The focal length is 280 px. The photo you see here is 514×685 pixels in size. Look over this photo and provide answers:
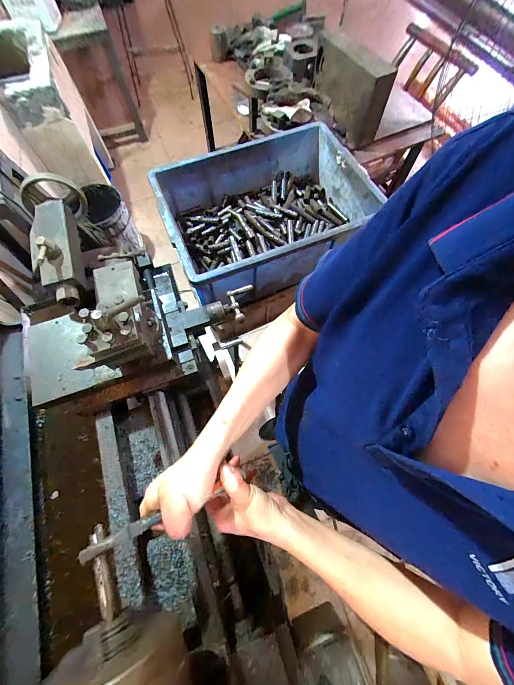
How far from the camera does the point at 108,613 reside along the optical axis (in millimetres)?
282

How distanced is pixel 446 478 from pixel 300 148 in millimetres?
876

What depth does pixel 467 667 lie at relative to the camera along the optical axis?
0.825 feet

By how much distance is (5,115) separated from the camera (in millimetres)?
1174

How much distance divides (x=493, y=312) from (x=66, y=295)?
502mm

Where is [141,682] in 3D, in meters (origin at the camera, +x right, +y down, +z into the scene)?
(-0.098, 0.289, 0.237)

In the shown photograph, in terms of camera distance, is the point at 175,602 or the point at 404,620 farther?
the point at 175,602

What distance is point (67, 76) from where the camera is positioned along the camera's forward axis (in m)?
1.570

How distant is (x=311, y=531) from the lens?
1.071 feet

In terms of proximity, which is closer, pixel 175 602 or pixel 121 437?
pixel 175 602

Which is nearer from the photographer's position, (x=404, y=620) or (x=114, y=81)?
(x=404, y=620)

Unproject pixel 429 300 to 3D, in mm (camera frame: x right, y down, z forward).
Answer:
(94, -23, 154)

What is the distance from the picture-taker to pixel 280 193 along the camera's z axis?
2.664 feet

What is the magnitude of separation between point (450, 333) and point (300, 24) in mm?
1768

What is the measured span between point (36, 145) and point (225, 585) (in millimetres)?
1831

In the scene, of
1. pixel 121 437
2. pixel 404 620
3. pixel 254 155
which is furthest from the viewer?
pixel 254 155

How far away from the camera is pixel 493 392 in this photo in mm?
161

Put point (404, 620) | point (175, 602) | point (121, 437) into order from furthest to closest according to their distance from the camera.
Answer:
point (121, 437), point (175, 602), point (404, 620)

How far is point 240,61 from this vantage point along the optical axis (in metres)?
1.093

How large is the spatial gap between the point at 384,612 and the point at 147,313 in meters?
0.498

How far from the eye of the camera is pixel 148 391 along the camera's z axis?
19.33 inches

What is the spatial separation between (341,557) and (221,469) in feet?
0.542

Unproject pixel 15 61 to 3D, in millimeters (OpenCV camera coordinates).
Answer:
(-1141, -1326, 1338)
